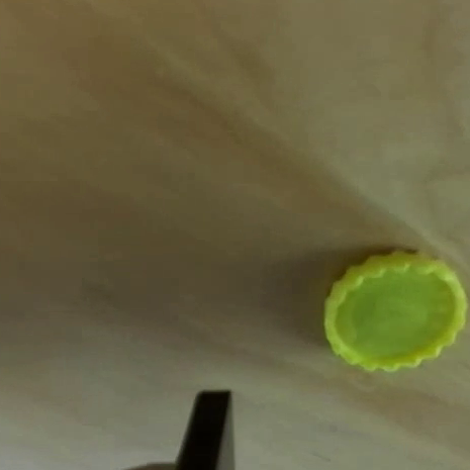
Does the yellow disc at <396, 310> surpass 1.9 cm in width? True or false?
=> true
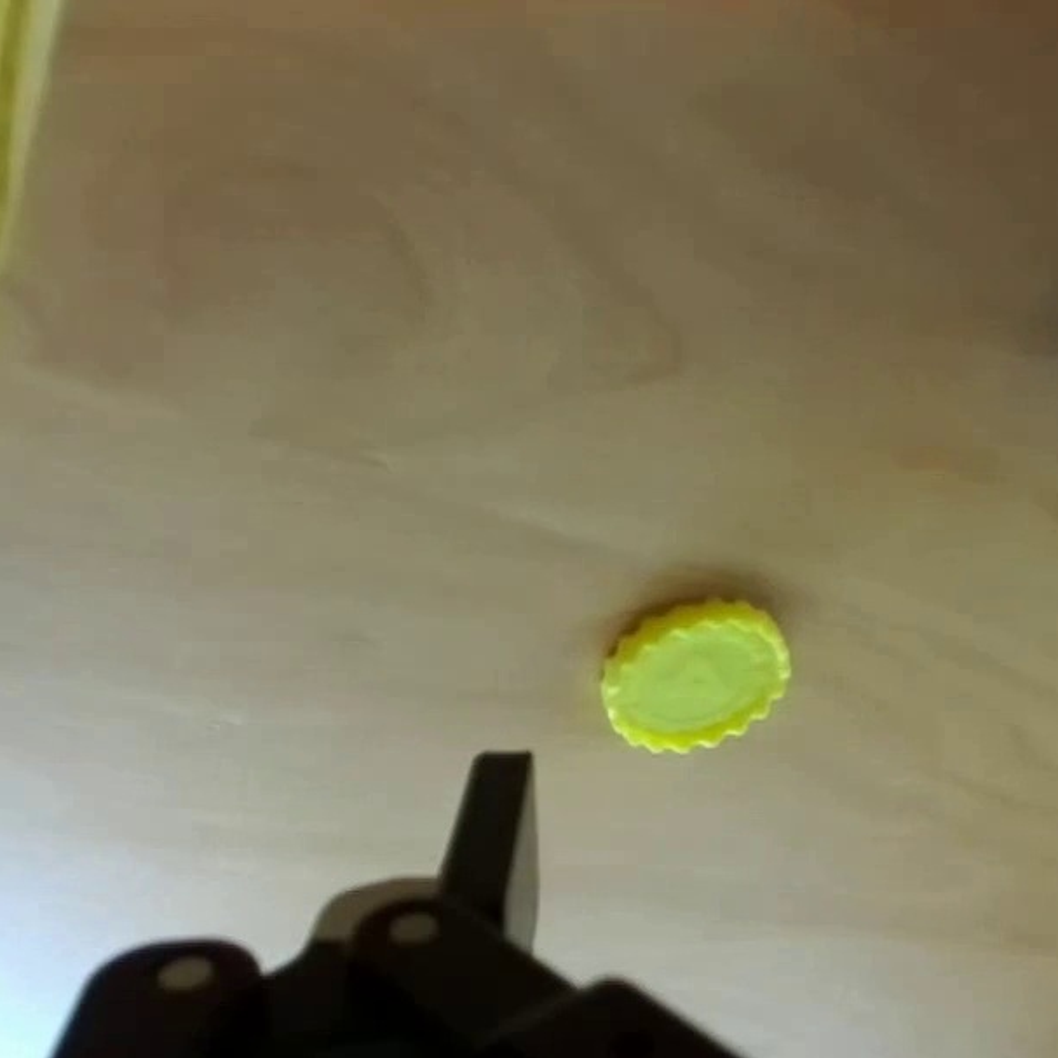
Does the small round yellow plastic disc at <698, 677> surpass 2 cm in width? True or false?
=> true
